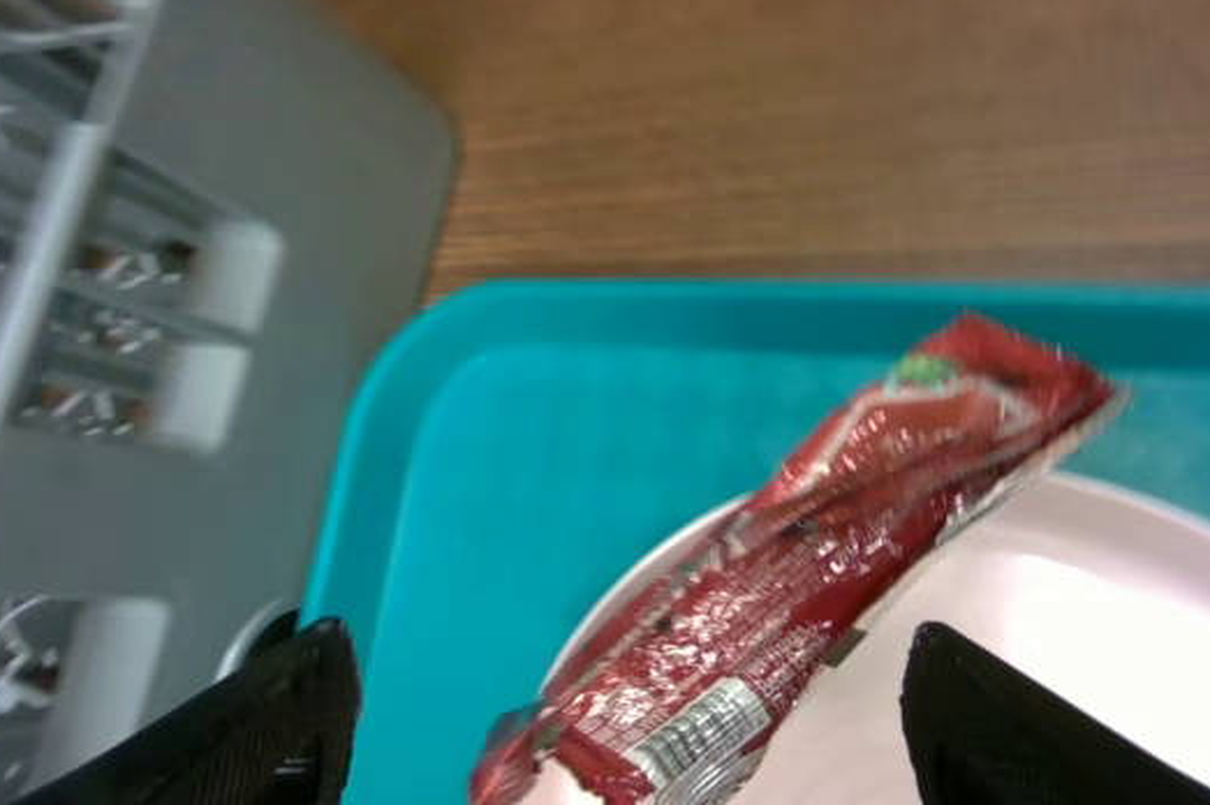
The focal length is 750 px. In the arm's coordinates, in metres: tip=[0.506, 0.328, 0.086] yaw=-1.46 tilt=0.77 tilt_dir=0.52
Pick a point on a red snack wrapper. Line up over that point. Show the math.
Red snack wrapper: at (676, 688)
Spot straight below the gripper: (716, 640)
Error right in the picture ~ -0.008 m
Error up in the picture ~ -0.009 m
Picture right, in the arm's axes = (cos(yaw), sin(yaw)) = (cos(-1.46), sin(-1.46)) = (0.111, -0.994)
Picture up, in the arm's axes = (-sin(yaw), cos(yaw)) = (0.994, 0.111)
Move = error right * picture right + error up * picture up = -0.008 * (0.111, -0.994) + (-0.009) * (0.994, 0.111) = (-0.010, 0.007) m
New position = tip + move = (0.506, 0.328) + (-0.010, 0.007) = (0.496, 0.335) m
Distance to move = sqrt((-0.010)**2 + 0.007**2) = 0.012 m
Lined up before moving (within 0.02 m)? 0.012 < 0.02, so yes
